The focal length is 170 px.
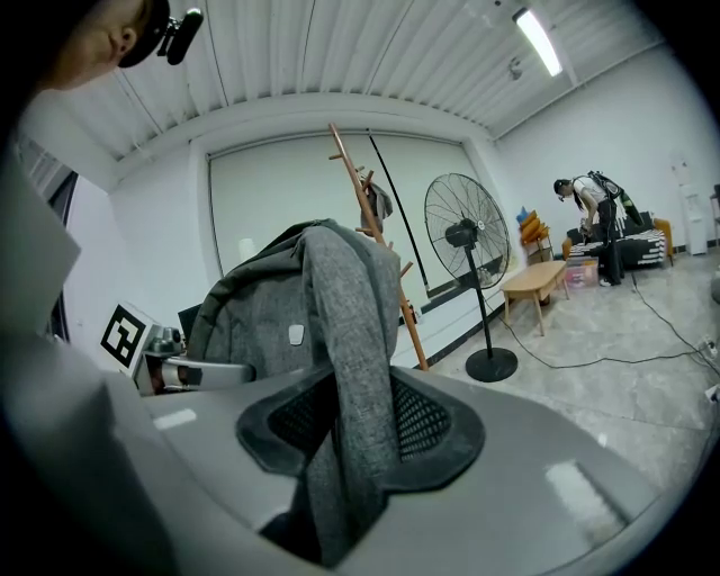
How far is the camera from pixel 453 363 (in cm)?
134.0

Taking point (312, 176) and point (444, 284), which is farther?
point (444, 284)

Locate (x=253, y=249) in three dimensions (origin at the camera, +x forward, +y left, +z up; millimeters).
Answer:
(529, 379, 126)

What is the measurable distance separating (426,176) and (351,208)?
3.698 ft

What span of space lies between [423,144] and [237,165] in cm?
225.4

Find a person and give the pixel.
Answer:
(591, 214)

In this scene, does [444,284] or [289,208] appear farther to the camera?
[444,284]

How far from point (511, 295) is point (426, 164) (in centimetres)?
180.8

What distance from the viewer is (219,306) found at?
0.18m

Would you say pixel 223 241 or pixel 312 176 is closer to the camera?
pixel 223 241

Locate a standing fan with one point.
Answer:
(471, 253)

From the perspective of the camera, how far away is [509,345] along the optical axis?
1203mm

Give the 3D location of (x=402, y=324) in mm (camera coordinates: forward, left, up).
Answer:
(1644, -399, -394)

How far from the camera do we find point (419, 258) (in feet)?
5.52

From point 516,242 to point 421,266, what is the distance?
192.1 cm

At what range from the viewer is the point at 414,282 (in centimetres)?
165.6

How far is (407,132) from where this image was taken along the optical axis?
1.75 metres

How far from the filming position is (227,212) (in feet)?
3.87

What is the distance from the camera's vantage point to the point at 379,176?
1612 mm
